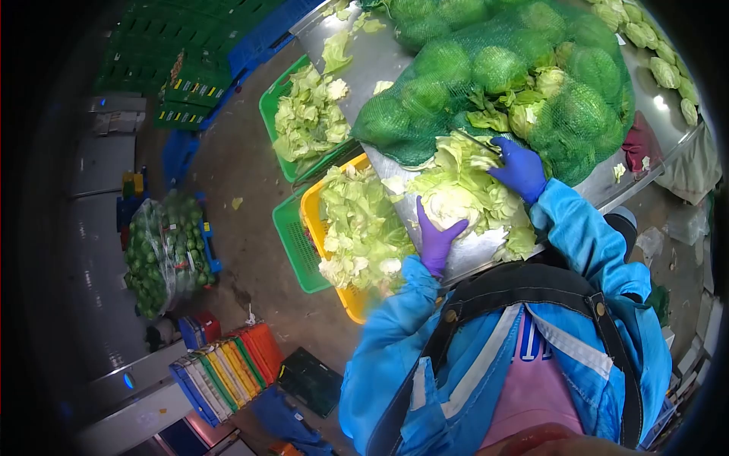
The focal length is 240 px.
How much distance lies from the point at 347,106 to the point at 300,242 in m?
0.97

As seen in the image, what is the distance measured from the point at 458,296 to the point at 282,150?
0.92 meters

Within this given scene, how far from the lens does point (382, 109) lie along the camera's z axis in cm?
43.3

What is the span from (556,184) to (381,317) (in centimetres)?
37.1

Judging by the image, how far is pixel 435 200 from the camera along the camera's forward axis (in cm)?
43.6

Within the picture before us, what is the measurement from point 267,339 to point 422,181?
6.479 ft

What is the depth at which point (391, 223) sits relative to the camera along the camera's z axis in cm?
69.7

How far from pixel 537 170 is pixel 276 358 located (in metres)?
2.23

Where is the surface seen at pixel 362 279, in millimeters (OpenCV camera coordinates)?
(-50, 144, 917)

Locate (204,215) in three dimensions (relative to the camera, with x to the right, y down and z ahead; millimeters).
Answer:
(-1729, -286, 1911)

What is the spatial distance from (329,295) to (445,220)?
1311mm

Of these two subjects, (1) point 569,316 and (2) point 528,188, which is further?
(2) point 528,188

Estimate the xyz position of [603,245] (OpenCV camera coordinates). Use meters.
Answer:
(0.333, 0.003, 0.216)

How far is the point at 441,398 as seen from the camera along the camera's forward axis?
15.4 cm

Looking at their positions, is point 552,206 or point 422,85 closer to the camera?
point 552,206

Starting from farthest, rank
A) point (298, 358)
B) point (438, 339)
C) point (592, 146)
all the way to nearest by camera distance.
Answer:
point (298, 358) > point (592, 146) > point (438, 339)

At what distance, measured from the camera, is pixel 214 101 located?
139.4 cm

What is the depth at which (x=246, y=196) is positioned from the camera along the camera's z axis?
5.534 feet

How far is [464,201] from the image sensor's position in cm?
40.5

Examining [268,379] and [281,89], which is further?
[268,379]

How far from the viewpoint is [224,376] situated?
1329mm

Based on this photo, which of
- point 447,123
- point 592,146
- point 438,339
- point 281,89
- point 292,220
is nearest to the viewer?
point 438,339

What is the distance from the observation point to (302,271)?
133.8cm
